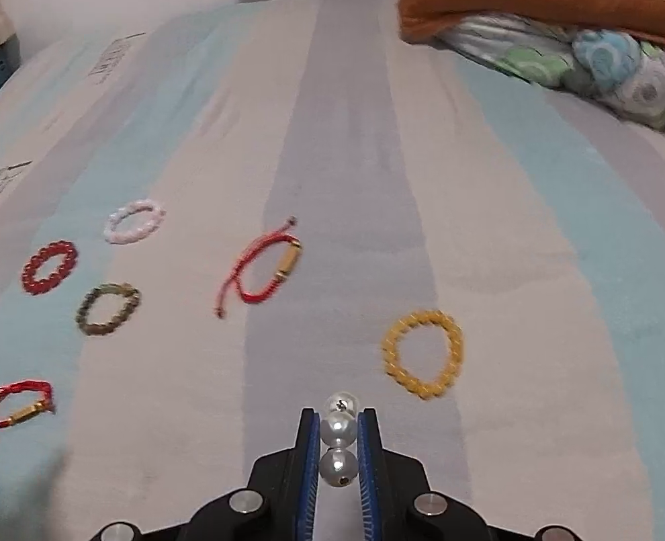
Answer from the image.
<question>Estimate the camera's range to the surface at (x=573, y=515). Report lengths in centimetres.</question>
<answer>about 20 centimetres</answer>
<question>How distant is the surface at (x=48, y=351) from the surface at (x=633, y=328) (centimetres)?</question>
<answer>about 52 centimetres</answer>
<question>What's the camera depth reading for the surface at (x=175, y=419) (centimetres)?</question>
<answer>about 27 centimetres</answer>
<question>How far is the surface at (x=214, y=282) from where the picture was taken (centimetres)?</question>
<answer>about 35 centimetres</answer>
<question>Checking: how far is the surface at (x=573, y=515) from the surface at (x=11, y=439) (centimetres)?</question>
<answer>about 44 centimetres</answer>
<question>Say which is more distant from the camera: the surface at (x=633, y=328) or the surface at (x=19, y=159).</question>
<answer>the surface at (x=19, y=159)</answer>
